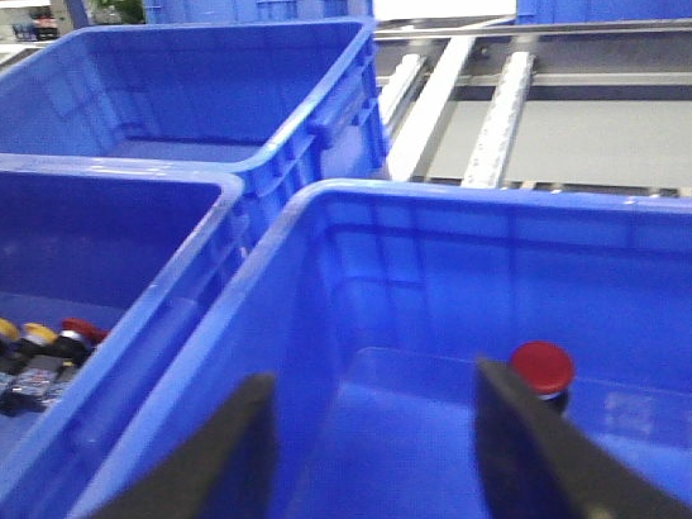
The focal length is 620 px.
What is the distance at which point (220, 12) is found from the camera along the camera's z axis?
1.494m

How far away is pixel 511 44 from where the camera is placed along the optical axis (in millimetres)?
989

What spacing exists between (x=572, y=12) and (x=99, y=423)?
127.7 cm

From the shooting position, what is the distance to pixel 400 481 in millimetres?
430

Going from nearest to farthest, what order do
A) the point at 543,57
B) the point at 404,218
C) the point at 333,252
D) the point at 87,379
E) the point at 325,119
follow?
the point at 87,379 < the point at 404,218 < the point at 333,252 < the point at 325,119 < the point at 543,57

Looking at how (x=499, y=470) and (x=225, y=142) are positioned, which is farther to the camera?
(x=225, y=142)

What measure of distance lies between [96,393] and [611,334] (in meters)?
0.324

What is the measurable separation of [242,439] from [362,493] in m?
0.366

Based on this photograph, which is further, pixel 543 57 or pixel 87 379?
pixel 543 57

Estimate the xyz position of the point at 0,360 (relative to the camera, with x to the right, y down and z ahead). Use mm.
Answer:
(-296, 86, 550)

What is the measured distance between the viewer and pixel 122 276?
0.580 meters

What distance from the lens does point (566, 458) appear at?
80 millimetres

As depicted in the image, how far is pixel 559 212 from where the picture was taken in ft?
1.232

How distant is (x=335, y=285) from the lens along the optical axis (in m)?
0.469

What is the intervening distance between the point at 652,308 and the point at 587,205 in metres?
0.087

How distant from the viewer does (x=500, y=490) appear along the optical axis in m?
0.089

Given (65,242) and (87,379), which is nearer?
(87,379)

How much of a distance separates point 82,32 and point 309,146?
45.7cm

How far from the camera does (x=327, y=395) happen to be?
475mm

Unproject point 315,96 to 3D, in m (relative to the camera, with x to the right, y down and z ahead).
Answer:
(-0.027, -0.145, 0.555)

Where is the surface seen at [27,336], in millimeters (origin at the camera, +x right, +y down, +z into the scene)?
(-279, 67, 561)

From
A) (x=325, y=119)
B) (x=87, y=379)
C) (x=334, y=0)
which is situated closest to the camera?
(x=87, y=379)

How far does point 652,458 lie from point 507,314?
0.422 ft
